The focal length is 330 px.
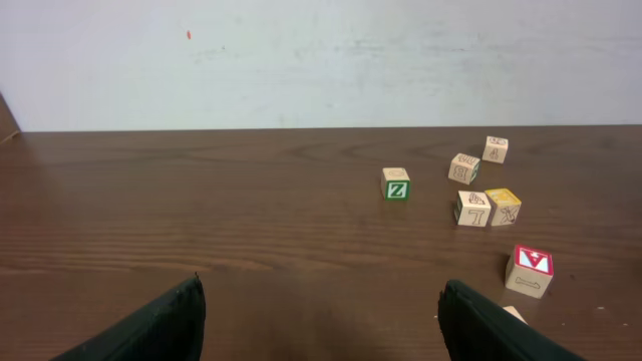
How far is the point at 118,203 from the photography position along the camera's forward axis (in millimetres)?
411

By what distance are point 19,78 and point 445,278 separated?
0.736 meters

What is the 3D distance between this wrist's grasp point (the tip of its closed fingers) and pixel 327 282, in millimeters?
218

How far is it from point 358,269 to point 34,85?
2.105 ft

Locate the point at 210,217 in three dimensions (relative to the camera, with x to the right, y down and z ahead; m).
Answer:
(-0.135, 0.043, 0.386)

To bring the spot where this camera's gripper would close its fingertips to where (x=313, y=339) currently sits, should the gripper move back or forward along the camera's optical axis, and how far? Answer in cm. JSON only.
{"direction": "forward", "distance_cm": 16.1}

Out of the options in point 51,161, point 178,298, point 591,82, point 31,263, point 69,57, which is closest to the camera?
point 178,298

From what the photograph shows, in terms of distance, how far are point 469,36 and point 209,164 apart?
18.37 inches

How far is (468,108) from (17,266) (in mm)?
667

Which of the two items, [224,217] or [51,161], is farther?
[51,161]

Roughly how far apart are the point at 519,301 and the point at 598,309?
2.55 inches

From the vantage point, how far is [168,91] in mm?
570

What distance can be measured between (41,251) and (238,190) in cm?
21.5

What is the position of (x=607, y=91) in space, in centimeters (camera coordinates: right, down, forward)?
(51.2, -16.0, 58.1)

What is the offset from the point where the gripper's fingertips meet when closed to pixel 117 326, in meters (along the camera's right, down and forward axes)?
(-0.040, -0.004, -0.031)

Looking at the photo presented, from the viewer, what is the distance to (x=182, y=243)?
13.70 inches

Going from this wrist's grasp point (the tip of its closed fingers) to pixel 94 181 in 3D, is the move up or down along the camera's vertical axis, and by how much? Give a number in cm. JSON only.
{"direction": "up", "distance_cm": 3.3}

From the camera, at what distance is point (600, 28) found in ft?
1.731

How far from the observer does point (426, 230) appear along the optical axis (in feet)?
1.201

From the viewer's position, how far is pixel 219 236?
1.177 ft

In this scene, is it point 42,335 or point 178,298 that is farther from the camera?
point 42,335

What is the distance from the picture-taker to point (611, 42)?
54.0cm

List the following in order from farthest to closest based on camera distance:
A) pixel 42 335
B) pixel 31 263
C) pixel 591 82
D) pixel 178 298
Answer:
pixel 591 82 → pixel 31 263 → pixel 42 335 → pixel 178 298

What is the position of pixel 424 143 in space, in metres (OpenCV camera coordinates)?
(0.171, -0.062, 0.549)

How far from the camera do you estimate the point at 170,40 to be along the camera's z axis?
527 millimetres

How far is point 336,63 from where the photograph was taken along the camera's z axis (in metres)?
0.549

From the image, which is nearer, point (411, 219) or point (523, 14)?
point (411, 219)
